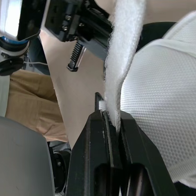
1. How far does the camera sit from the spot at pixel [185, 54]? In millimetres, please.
Estimated at 98 millimetres.
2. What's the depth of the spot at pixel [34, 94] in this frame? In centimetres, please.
I'd estimate 75.2 centimetres.
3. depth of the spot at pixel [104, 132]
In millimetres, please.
It's 65 millimetres away.
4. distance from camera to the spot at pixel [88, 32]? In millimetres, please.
Looks like 156 millimetres.
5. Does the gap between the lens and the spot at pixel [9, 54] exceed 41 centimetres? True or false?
False
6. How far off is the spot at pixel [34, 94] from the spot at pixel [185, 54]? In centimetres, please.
About 74.6 centimetres apart.
